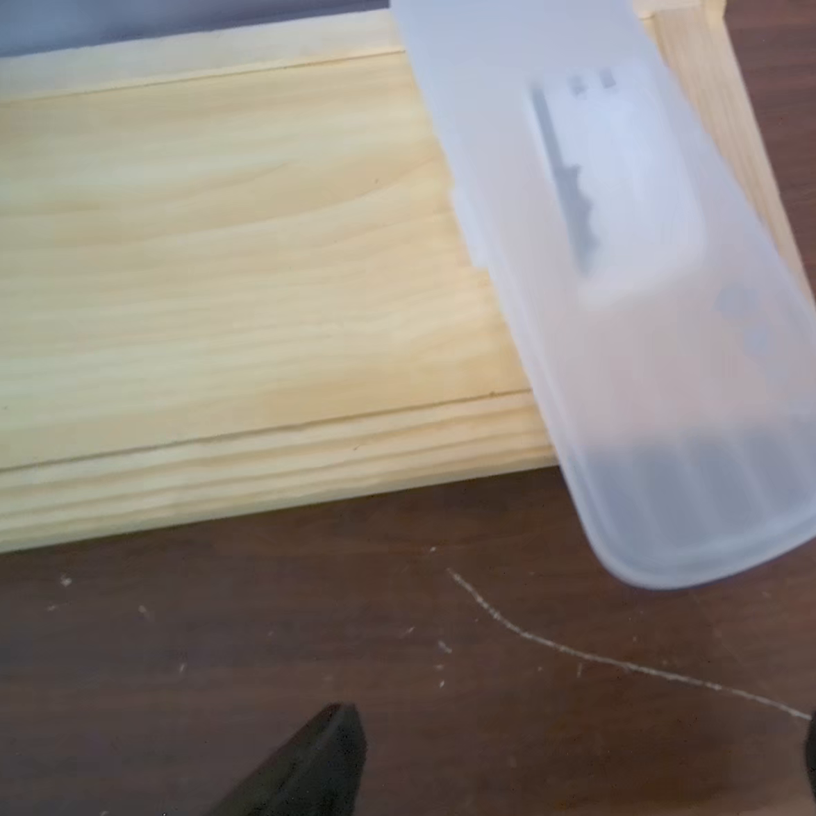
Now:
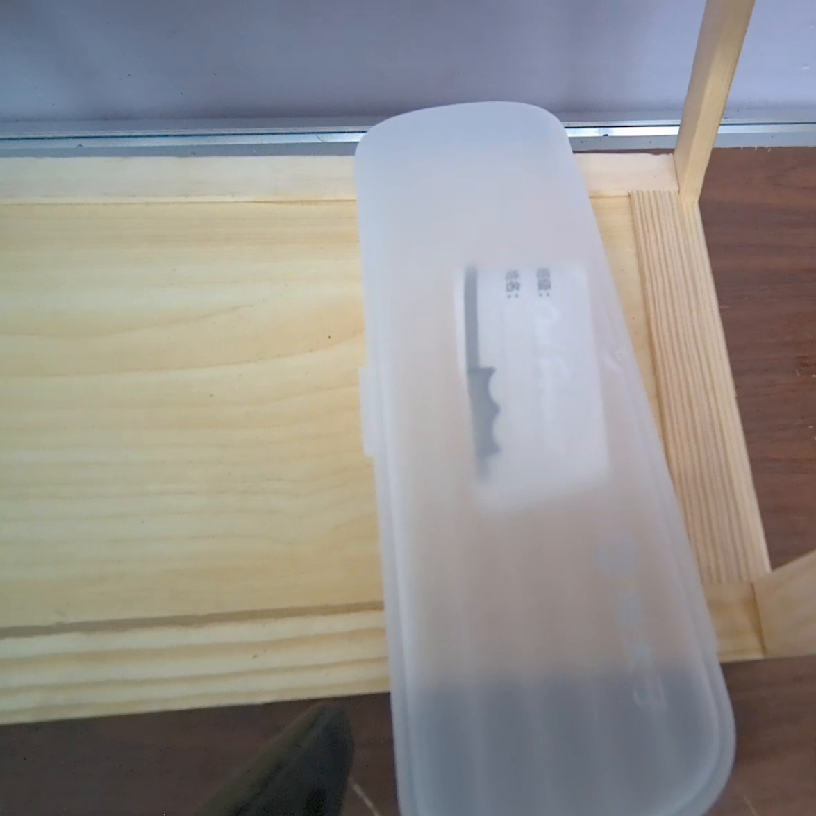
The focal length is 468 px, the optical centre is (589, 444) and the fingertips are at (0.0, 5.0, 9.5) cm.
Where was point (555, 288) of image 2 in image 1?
[621, 84]
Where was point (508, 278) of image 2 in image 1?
[572, 83]
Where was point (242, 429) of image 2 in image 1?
[310, 268]
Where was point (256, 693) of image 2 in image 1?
[362, 478]
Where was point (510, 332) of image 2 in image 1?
[587, 130]
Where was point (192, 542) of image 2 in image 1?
[282, 365]
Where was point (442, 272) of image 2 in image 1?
[509, 87]
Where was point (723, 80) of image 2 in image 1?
out of view
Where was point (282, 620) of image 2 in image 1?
[375, 418]
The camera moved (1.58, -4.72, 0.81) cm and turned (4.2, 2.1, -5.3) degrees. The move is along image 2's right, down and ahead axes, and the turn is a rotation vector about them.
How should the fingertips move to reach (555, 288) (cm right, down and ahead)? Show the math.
In image 1: (621, 84)
Lens distortion: small
With the camera's turn undone = (621, 84) rotated by (-4.2, -2.1, 5.3) degrees = (632, 140)
Disparity in y = 140 − 288 = -148 px
Pixels from centre = 140 − 444 = -304 px
Depth = (focal length × move down − pixels from centre × move ahead) / disparity = (468 × (-4.72) − (-304) × 0.81) / (-148) = (-2208.96 − (-246.24)) / (-148) = -1962.72 / (-148) = 13.3 cm
Right of the camera ≈ -0.9 cm
Down from the camera ≈ -4.1 cm
From the fingertips = (right, down, depth) − fingertips = (-0.9, -4.1, 13.3) − (0.0, 5.0, 9.5) = (-0.9, -9.1, 3.8) cm
If I closed now, would that point be between the fingertips? no
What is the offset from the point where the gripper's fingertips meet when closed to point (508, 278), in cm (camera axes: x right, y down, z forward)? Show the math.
In image 1: (572, 83)
Lens distortion: small
With the camera's turn undone = (572, 83) rotated by (-4.2, -2.1, 5.3) degrees = (586, 134)
Disparity in y = 134 − 278 = -144 px
Pixels from centre = 134 − 444 = -310 px
Depth = (focal length × move down − pixels from centre × move ahead) / disparity = (468 × (-4.72) − (-310) × 0.81) / (-144) = (-2208.96 − (-251.1)) / (-144) = -1957.86 / (-144) = 13.6 cm
Right of the camera ≈ -2.4 cm
Down from the camera ≈ -4.5 cm
From the fingertips = (right, down, depth) − fingertips = (-2.4, -4.5, 13.6) − (0.0, 5.0, 9.5) = (-2.4, -9.5, 4.1) cm
If I closed now, would that point be between the fingertips? no
